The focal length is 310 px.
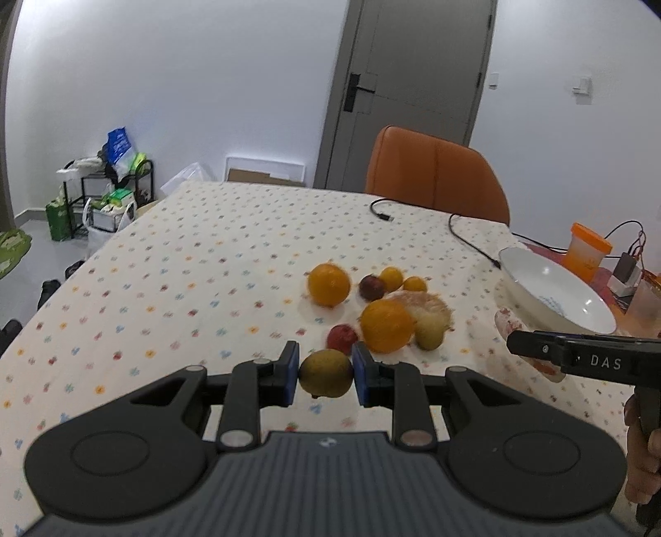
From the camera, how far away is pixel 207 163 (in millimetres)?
1604

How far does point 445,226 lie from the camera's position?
0.532 meters

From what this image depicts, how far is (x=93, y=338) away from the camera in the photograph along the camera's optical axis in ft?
0.582

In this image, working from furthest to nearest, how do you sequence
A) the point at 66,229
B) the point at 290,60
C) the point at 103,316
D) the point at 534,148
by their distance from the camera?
the point at 66,229
the point at 290,60
the point at 534,148
the point at 103,316

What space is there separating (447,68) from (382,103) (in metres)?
0.473

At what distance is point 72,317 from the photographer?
0.187m

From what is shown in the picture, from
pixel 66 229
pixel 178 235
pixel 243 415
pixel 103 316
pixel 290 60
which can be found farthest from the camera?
pixel 66 229

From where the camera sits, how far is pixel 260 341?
0.220m

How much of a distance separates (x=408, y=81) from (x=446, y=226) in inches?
53.66

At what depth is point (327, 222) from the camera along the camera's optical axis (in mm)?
436

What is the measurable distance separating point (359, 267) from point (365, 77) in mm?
1525

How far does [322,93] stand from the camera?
1.467 m

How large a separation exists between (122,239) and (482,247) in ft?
1.753

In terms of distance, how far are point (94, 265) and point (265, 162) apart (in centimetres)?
150.8

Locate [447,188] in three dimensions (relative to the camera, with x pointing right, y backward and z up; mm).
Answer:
(320, -756, 235)

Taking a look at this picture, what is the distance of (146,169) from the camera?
152.0 cm

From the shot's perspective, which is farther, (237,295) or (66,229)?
(66,229)

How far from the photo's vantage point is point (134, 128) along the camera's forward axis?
1422 millimetres

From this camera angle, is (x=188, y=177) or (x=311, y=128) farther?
(x=311, y=128)

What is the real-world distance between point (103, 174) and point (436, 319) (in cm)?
196.0

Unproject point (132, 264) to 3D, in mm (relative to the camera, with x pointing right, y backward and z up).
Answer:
(-197, -266, 12)

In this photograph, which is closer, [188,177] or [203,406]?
[203,406]

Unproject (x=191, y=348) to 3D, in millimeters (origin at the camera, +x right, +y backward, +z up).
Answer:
(-97, -199, -51)
